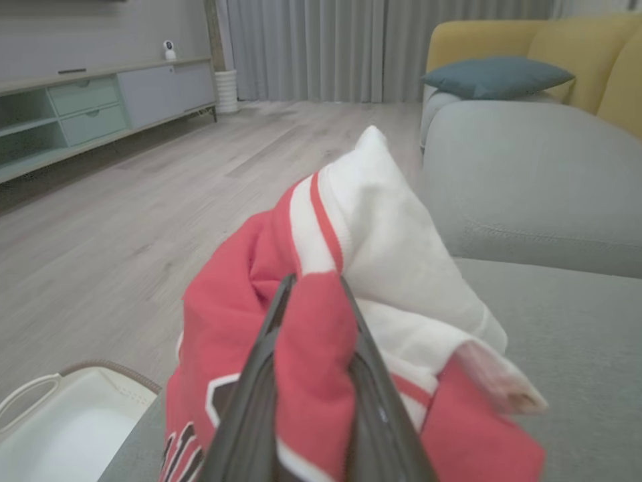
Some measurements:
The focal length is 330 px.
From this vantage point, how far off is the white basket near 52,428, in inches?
About 18.9in.
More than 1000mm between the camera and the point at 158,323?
No.
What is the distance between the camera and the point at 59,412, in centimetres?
About 49.7cm.
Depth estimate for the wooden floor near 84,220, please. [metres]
About 1.329m.
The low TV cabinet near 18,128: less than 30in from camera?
No.
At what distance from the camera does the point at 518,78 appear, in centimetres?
About 139.6cm.
